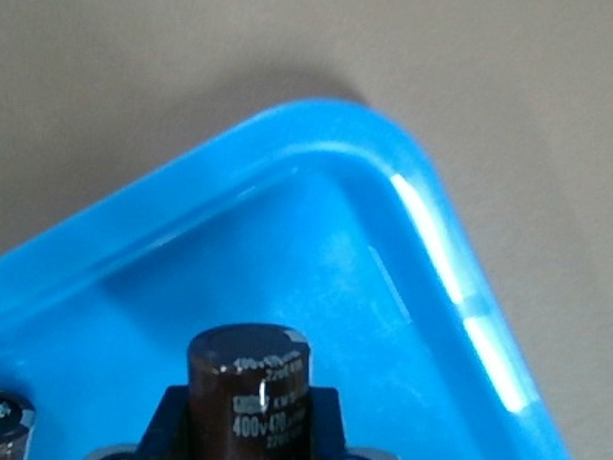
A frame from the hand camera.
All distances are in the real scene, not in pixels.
* **Euclidean the point at (508, 84)–the point at (22, 88):** 15 cm
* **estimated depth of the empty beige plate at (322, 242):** Empty beige plate not visible
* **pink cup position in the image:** Can't see any pink cup
* **the point at (329, 243) distance to camera:** 20 cm
* **brown capacitor position in the image:** (247, 437)
